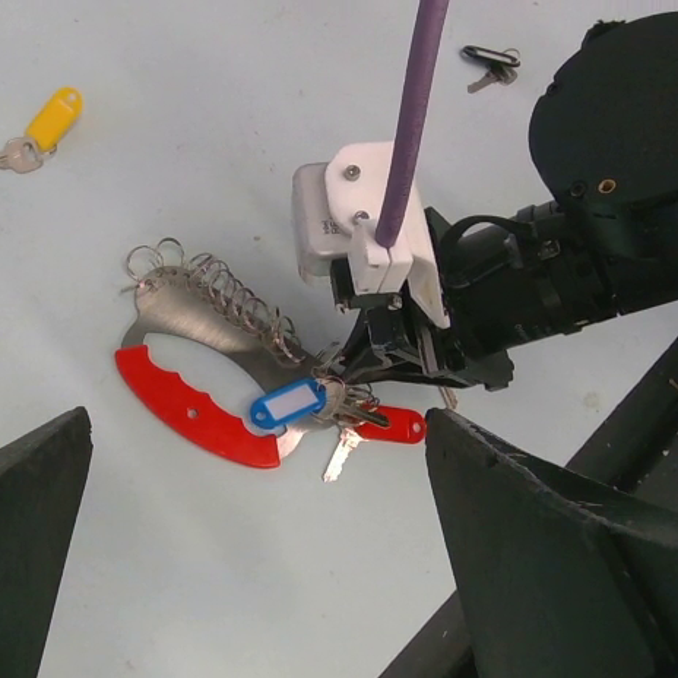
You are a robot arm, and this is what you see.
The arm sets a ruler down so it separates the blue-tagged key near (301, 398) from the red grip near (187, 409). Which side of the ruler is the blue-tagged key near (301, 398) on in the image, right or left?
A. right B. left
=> A
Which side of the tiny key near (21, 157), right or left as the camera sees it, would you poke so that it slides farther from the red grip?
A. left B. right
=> B
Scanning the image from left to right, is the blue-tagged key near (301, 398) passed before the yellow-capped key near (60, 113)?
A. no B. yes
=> A
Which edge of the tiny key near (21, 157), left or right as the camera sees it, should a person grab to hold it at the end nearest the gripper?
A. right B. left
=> A
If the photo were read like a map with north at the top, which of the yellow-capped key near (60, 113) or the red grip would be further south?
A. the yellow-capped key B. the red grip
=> B
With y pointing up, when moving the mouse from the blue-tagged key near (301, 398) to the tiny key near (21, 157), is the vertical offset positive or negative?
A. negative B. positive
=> B
